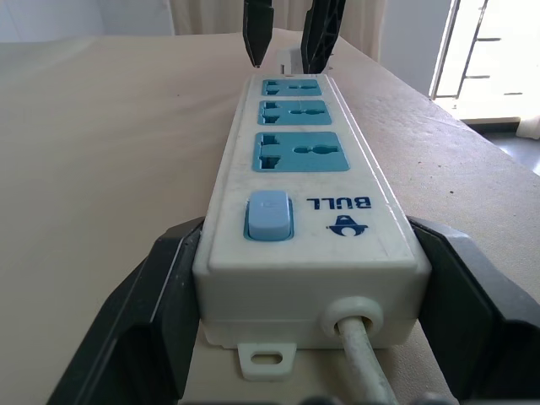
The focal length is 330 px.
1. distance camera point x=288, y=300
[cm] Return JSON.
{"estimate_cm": 8.0}
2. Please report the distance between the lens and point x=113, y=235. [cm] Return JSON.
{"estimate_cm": 13.7}
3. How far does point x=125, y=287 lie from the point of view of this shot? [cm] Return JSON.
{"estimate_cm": 6.8}
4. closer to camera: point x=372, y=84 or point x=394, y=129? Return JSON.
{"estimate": "point x=394, y=129"}
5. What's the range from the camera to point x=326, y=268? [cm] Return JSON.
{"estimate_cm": 7.5}
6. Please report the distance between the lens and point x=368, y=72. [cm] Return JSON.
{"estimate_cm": 33.9}
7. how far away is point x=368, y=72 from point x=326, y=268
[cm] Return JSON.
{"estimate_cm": 31.6}
